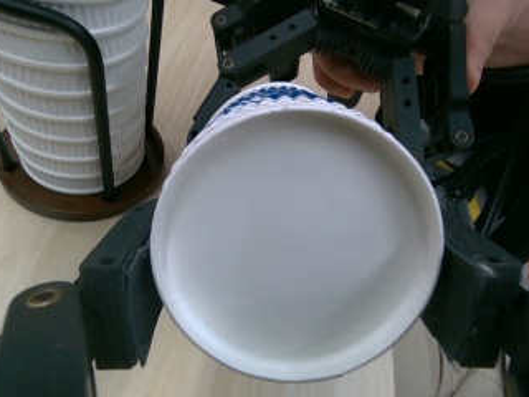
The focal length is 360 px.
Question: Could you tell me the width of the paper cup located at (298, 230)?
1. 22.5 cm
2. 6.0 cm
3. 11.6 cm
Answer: 2. 6.0 cm

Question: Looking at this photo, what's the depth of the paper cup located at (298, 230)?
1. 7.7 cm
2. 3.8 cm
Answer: 1. 7.7 cm

